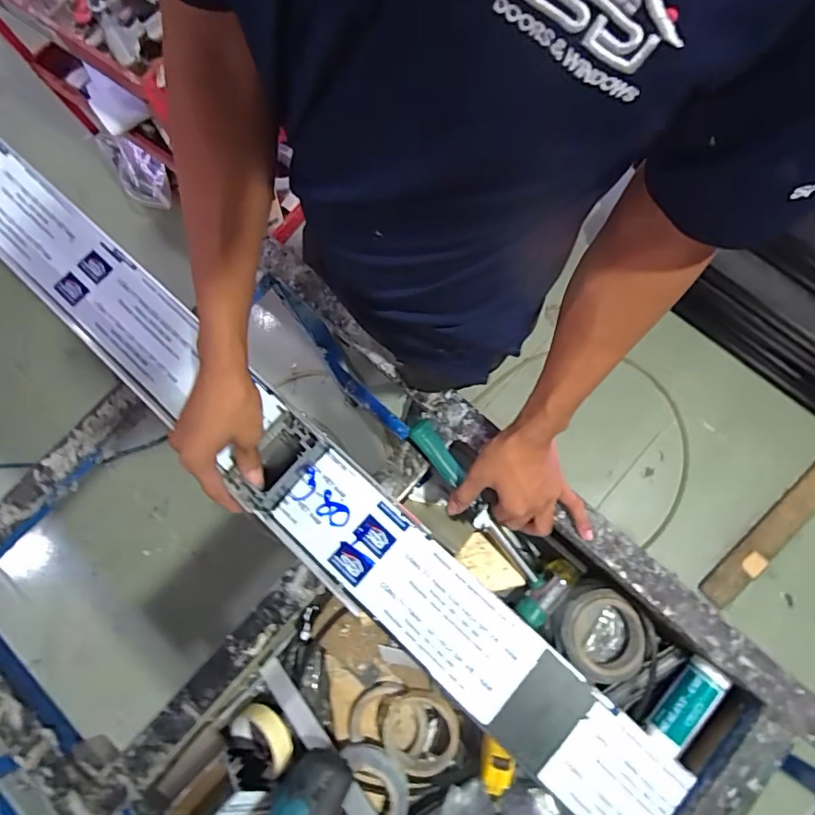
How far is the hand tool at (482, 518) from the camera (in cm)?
63.0
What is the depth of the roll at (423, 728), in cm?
64.1
